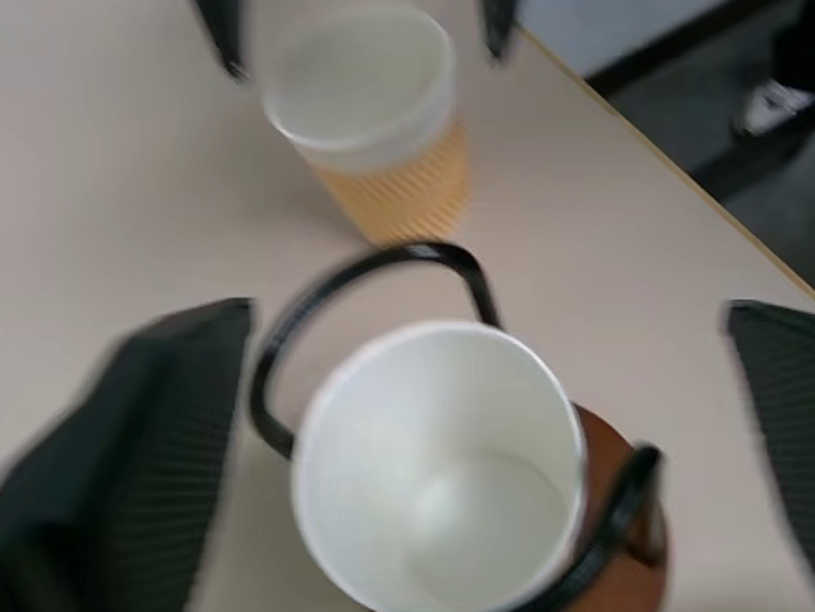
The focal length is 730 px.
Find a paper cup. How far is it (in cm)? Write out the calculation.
Pixel: (405, 159)
Opposite edges: (287, 137), (457, 113)
Size in pixels = √((457 − 287)² + (137 − 113)²) = 172 px
Physical size ≈ 6.3 cm
Depth = focal length × physical size / size in pixels = 730 × 6.3 / 172 = 26.7 cm
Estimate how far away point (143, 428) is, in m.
0.068
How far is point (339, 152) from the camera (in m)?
0.253
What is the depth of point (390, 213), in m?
0.298
